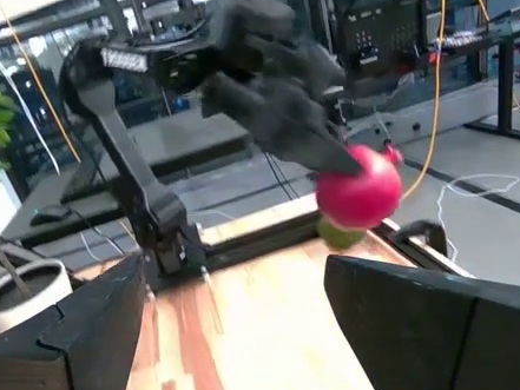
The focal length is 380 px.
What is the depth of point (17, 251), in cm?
69.4
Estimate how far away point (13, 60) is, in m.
3.298
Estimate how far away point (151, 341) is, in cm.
59.3
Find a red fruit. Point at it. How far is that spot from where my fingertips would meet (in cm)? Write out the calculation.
Where the fingertips would meet: pixel (241, 268), depth ≈ 10.9 cm
Red fruit: pixel (357, 199), depth ≈ 35.9 cm
Ahead = object depth − fingertip depth = 35.9 − 10.9 = 25.0 cm
Right of the fingertips ≈ 13.4 cm
Down from the fingertips ≈ -2.2 cm
Total distance = √(ahead² + right² + down²) = √(25.0² + 13.4² + (-2.2)²) = 28.4 cm
